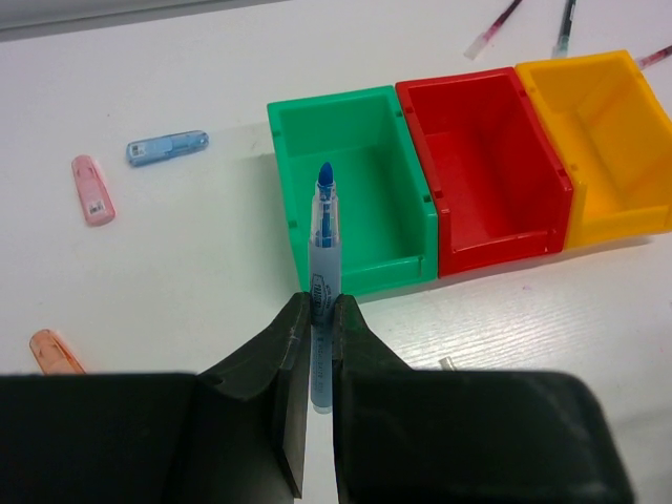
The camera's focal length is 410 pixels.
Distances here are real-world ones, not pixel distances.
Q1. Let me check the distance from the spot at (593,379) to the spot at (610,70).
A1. around 30.4 cm

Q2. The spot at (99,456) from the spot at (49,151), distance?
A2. around 51.9 cm

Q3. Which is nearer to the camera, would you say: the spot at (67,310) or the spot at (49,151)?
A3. the spot at (67,310)

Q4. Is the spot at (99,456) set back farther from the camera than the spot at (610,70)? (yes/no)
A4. no

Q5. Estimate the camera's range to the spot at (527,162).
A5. around 38.0 cm

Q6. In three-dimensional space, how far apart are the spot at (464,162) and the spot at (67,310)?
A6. around 41.9 cm

